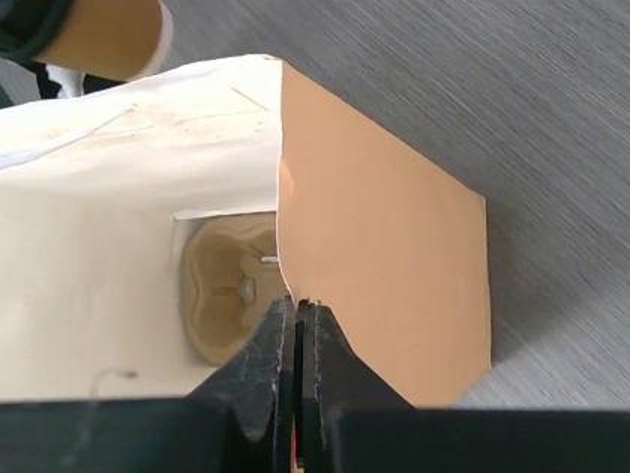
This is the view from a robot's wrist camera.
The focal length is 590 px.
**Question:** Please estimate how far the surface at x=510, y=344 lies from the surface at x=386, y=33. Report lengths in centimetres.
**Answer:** About 23.0 cm apart.

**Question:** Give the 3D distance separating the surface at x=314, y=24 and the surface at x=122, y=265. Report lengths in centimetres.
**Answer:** About 23.2 cm apart.

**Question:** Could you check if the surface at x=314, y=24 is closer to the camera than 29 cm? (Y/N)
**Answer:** N

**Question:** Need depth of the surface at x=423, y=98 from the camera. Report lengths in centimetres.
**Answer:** Close to 40.5 cm.

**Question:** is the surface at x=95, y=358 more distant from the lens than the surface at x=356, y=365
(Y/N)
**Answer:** Y

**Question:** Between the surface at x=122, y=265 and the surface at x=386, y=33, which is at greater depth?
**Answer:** I'd go with the surface at x=386, y=33.

